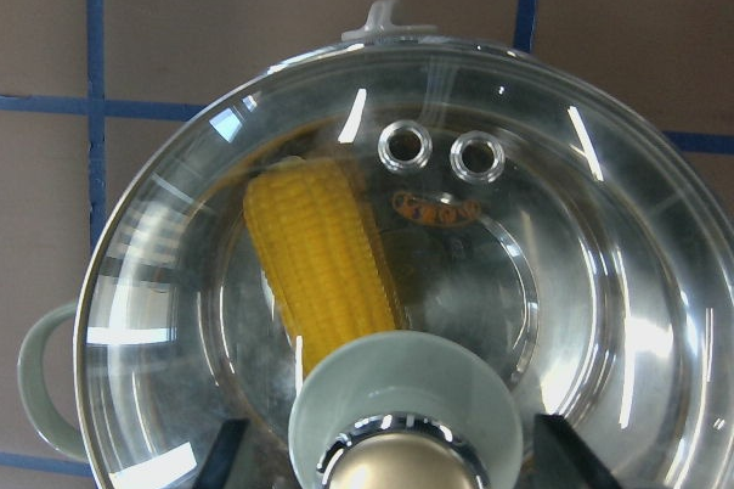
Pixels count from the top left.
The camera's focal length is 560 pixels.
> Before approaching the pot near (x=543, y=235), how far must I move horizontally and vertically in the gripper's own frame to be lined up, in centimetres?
8 centimetres right / 5 centimetres up.
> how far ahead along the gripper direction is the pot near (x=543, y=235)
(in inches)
4 inches.
